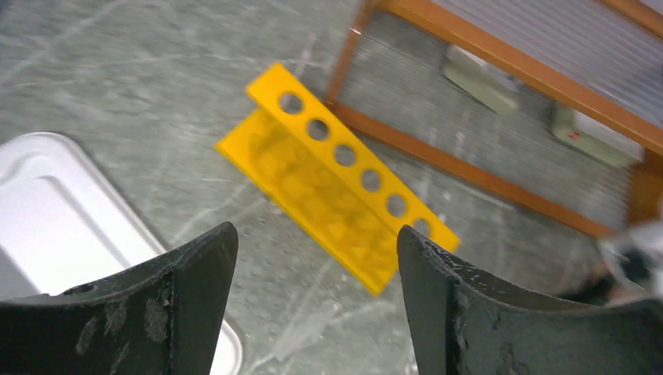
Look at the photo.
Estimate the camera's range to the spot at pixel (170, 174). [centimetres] Estimated at 34 centimetres.
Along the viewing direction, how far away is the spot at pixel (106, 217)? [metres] Its depth is about 0.30 metres.
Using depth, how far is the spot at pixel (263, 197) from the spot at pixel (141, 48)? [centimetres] Around 20 centimetres, point to point.
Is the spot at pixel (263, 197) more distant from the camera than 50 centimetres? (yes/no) No.
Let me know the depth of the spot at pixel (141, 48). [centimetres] It's roughly 35 centimetres from the lens.
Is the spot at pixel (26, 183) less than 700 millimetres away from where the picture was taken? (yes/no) Yes.
